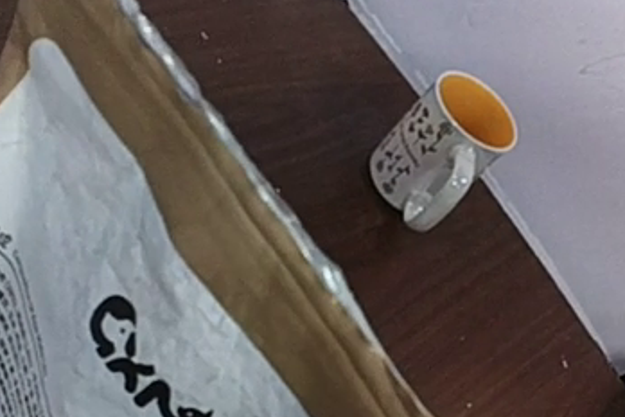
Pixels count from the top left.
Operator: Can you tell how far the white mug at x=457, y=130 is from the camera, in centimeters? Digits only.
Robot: 47.2
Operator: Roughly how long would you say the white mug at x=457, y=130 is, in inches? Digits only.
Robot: 5.4
